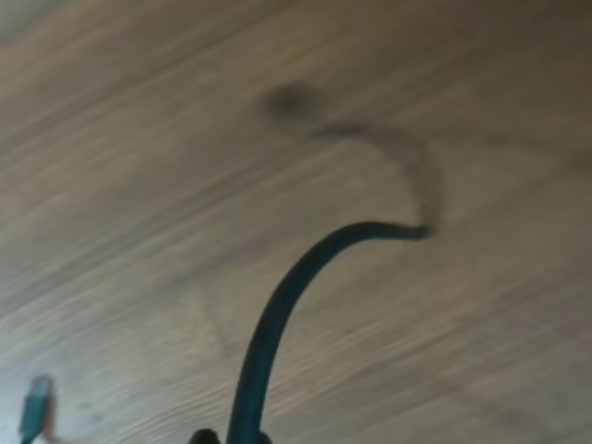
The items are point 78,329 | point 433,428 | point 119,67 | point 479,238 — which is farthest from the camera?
point 119,67

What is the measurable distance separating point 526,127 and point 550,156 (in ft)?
0.078

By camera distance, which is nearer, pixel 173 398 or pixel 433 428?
pixel 433 428

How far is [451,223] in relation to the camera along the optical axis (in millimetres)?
376

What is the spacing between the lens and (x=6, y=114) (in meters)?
0.471

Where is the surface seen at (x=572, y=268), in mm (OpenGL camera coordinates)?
(155, -26, -356)

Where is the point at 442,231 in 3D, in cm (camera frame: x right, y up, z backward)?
(8.8, -0.6, -37.6)

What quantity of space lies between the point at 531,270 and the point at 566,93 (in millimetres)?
115

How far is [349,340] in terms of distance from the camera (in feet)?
1.197

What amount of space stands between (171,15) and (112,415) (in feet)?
0.991

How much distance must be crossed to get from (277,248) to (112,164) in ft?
0.474

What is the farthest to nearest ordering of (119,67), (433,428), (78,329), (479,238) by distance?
1. (119,67)
2. (78,329)
3. (479,238)
4. (433,428)

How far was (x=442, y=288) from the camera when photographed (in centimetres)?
36.5

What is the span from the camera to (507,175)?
1.247 ft

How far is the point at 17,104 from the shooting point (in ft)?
1.548

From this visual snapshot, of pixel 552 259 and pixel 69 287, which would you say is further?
pixel 69 287

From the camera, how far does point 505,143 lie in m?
0.386

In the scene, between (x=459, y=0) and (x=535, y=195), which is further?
(x=459, y=0)

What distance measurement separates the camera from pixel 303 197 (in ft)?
1.312

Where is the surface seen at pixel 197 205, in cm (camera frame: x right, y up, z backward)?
(-6.9, 1.1, -41.3)

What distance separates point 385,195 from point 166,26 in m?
0.222

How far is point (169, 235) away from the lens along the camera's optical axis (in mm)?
410

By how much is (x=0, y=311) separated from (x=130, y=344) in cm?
10.9
